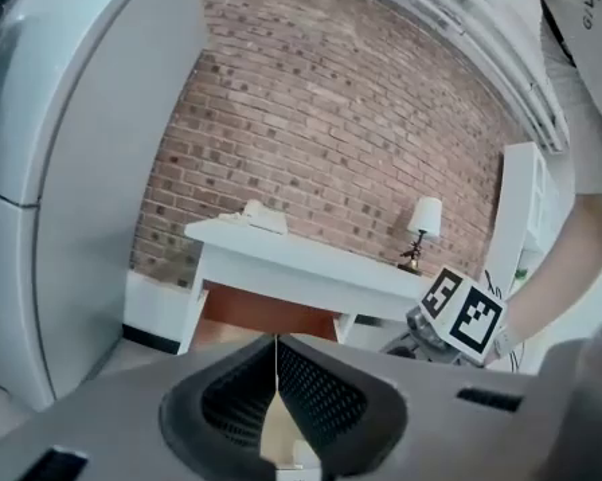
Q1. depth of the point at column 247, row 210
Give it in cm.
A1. 63.6 centimeters.

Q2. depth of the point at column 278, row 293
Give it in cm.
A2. 36.0 centimeters.

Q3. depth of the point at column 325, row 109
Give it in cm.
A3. 85.9 centimeters.

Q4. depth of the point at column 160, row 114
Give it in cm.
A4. 55.9 centimeters.

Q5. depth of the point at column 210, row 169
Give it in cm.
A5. 77.3 centimeters.

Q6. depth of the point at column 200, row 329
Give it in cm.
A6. 37.7 centimeters.

